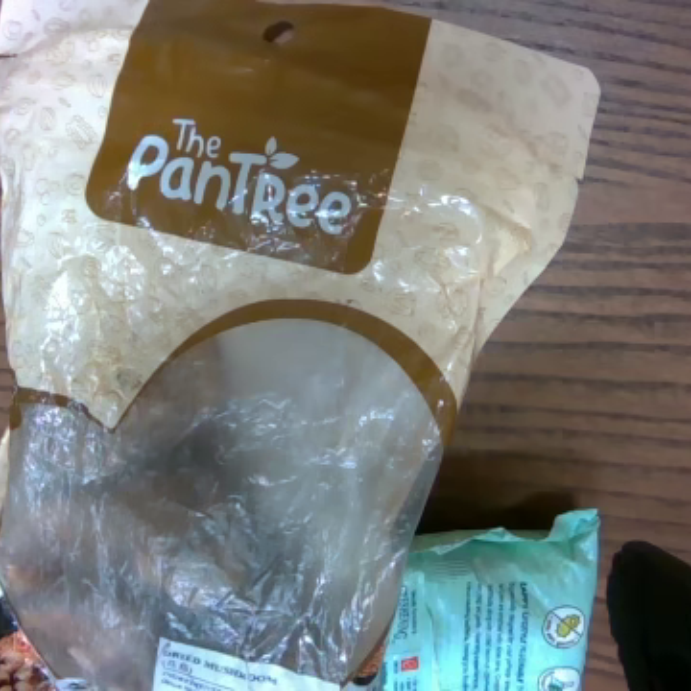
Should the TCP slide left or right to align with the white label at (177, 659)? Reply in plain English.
The white label at (177, 659) lies to the gripper's left.
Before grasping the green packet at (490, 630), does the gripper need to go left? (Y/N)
N
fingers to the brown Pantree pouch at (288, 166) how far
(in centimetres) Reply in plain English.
The gap between the jaw tips and the brown Pantree pouch at (288, 166) is about 8.8 centimetres.
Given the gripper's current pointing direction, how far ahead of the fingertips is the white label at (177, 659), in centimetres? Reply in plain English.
To be level with the white label at (177, 659), the gripper must still advance 4.2 centimetres.
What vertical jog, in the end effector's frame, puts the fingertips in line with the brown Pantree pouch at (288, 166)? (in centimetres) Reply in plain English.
The TCP, moving up or down in the end effector's frame to center on the brown Pantree pouch at (288, 166), needs to go 4.9 centimetres up.
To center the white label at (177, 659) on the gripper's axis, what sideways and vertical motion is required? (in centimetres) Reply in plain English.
Aligning the claw with the white label at (177, 659) in the gripper frame takes 3.5 centimetres left and 7.3 centimetres down.
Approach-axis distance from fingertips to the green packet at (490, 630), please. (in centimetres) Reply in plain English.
The gripper's remaining advance to be level with the green packet at (490, 630) is 5.4 centimetres.
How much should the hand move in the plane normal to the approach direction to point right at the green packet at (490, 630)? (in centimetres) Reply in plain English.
Aligning the claw with the green packet at (490, 630) in gripper coordinates takes 5.0 centimetres right and 7.5 centimetres down.
